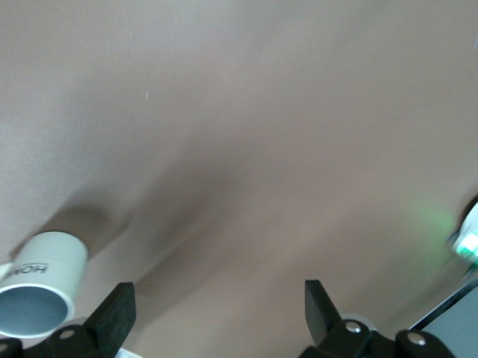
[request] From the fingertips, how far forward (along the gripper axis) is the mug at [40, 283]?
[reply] Still 13.2 cm.
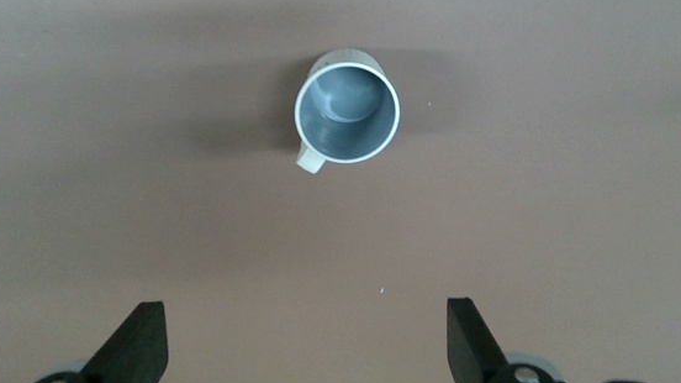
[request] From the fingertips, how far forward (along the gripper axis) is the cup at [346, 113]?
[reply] Still 31.4 cm.
